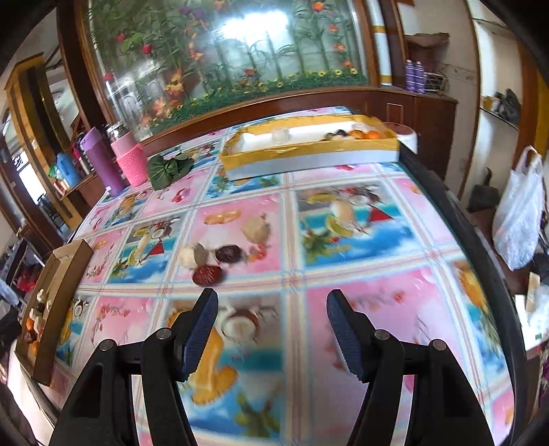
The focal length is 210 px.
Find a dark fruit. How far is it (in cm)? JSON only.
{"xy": [229, 253], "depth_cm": 21.7}
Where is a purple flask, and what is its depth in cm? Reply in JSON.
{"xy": [113, 183], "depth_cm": 48.4}
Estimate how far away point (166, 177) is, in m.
0.413
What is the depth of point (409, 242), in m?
0.186
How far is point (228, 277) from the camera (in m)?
0.210
